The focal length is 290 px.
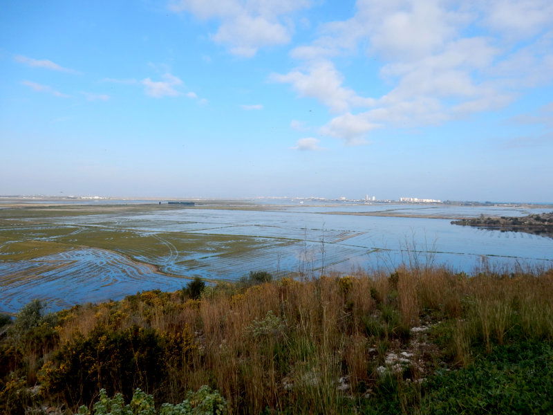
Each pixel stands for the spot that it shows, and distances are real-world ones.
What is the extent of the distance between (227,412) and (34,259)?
23.7 metres

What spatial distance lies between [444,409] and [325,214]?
64.4 m

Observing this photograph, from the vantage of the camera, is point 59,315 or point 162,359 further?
point 59,315

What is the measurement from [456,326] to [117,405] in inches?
160

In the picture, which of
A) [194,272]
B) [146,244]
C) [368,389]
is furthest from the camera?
[146,244]

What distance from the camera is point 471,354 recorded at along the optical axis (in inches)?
123

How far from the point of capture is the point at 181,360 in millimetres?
3975

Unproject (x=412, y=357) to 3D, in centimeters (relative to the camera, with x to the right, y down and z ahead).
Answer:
(162, 180, 351)

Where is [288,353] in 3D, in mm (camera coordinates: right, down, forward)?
(157, 1884, 3799)

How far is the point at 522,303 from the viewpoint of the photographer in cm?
420

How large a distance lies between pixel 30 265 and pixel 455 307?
22720mm

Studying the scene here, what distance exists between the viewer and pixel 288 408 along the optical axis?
2.58 m

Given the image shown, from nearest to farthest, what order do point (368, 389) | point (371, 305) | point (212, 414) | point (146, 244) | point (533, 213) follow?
point (212, 414) → point (368, 389) → point (371, 305) → point (146, 244) → point (533, 213)

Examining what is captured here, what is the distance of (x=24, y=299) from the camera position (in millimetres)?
12648

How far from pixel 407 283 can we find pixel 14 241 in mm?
32745

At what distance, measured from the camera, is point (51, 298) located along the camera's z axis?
42.2 feet

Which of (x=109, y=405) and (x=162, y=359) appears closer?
(x=109, y=405)

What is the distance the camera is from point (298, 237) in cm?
2959

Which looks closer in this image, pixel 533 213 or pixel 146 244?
pixel 146 244

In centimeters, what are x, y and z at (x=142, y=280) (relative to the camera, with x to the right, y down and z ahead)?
(-719, 392, 1577)

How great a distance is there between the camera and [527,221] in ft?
138

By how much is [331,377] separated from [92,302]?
12.9 m

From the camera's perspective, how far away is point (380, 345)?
3715 mm
